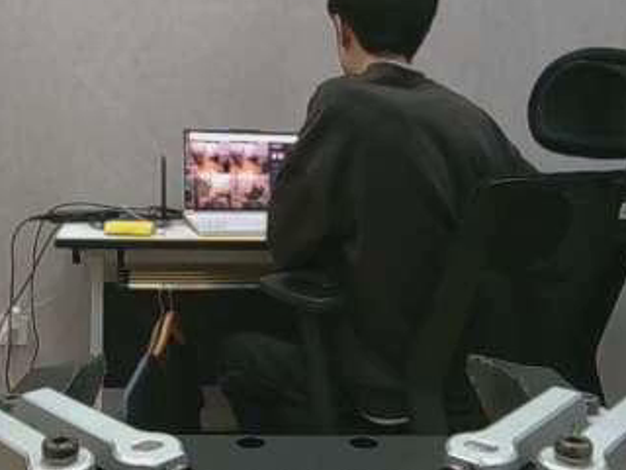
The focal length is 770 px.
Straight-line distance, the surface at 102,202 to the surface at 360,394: 117.3 cm.
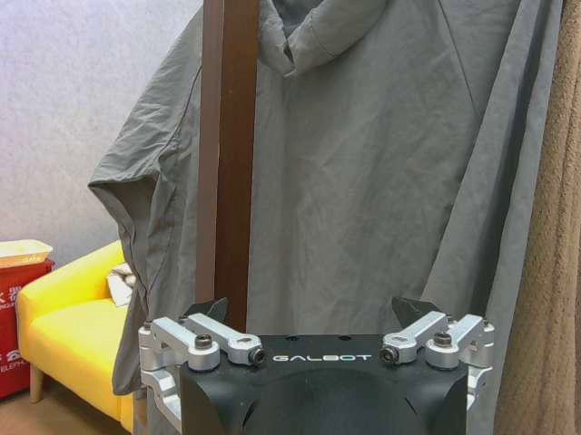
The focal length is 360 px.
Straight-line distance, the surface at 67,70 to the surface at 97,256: 91.9 cm.
